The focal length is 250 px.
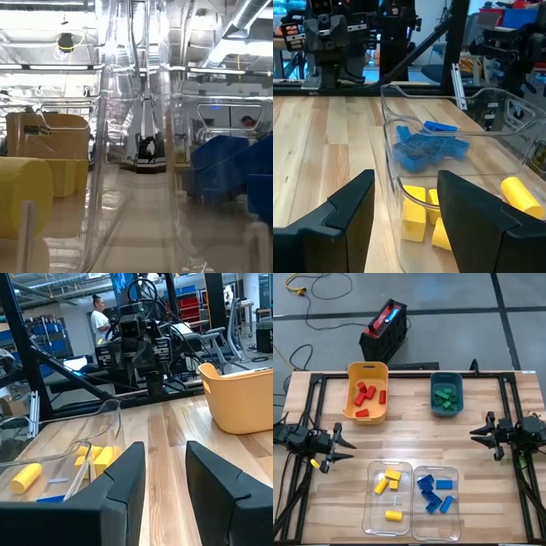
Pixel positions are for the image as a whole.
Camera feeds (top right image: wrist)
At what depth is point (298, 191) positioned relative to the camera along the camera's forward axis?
0.890ft

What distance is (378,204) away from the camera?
0.275 meters

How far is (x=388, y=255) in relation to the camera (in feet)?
0.730

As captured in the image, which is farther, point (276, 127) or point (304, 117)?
point (304, 117)

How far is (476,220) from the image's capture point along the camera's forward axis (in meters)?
0.072

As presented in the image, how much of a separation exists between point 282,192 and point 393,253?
14.3 cm

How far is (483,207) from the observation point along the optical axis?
72 millimetres

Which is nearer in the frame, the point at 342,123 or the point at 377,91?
the point at 342,123

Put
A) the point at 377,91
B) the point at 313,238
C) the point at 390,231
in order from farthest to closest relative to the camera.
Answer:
the point at 377,91
the point at 390,231
the point at 313,238

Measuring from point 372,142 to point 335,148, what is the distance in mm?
58

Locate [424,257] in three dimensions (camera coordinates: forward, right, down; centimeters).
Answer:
(22.7, 1.3, 11.1)

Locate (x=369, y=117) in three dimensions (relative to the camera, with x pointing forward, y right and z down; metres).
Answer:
(0.455, -0.075, -0.036)

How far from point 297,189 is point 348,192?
229 millimetres

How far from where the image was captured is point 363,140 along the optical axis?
0.384m

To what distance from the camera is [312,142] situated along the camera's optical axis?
35.8cm

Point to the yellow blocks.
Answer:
(422, 215)

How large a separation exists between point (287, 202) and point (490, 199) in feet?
0.800

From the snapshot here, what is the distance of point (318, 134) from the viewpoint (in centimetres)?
37.9
